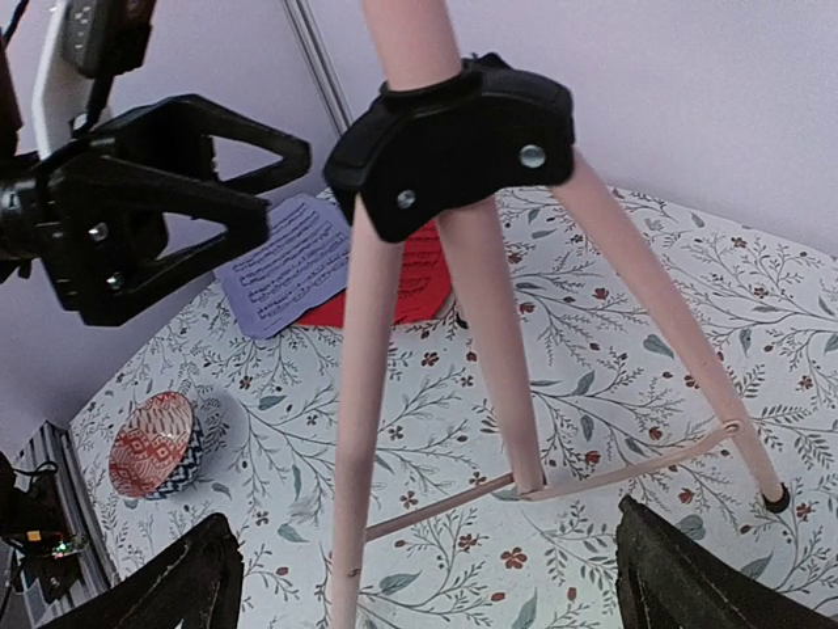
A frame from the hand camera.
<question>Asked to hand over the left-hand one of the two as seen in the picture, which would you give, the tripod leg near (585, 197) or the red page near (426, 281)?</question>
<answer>the red page</answer>
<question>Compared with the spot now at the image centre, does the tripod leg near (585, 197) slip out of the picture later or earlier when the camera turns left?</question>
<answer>earlier</answer>
